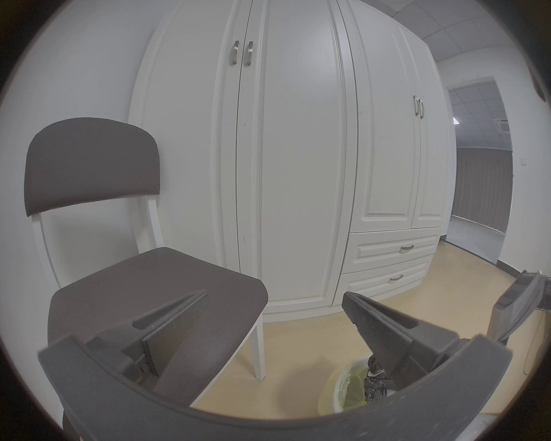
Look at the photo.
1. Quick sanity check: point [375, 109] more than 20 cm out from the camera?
Yep.
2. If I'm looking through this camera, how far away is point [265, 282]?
Approx. 53.5 cm.
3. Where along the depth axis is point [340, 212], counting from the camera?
Approx. 49.5 cm.
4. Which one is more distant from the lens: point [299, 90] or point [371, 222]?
Point [371, 222].
